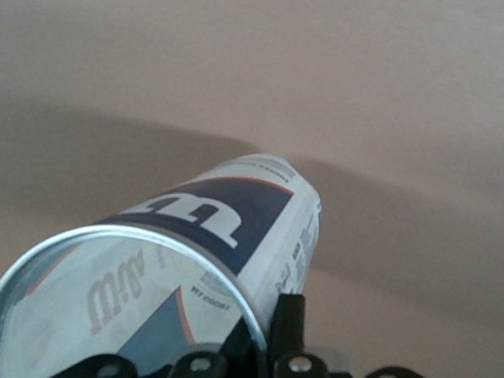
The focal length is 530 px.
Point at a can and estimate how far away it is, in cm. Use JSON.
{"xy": [151, 282], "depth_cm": 19.6}
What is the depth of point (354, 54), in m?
0.35
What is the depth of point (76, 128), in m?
0.36
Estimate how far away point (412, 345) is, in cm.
39.9
